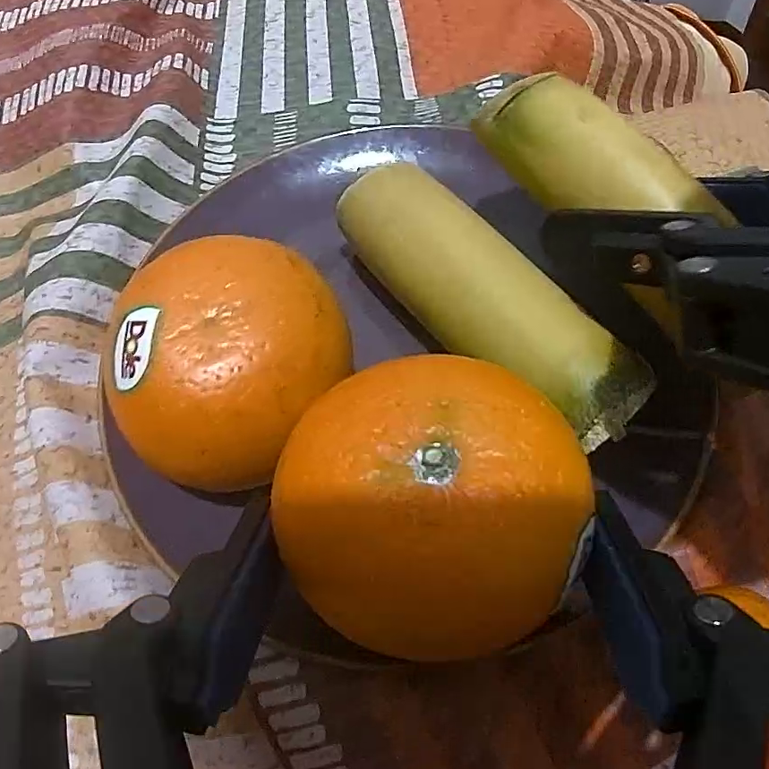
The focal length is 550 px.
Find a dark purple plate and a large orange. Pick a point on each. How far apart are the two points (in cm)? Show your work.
Dark purple plate: pixel (286, 196), depth ~ 19.5 cm
Large orange: pixel (431, 511), depth ~ 8.5 cm
Offset in the image plane ~ 10.1 cm
Depth offset = 19.5 - 8.5 = 11.0 cm
Distance = sqrt(offset in the image plane**2 + depth offset**2) = sqrt(10.1**2 + 11.0**2) = 14.9 cm
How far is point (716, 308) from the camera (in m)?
0.080
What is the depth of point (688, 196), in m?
0.133
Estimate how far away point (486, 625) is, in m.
0.087
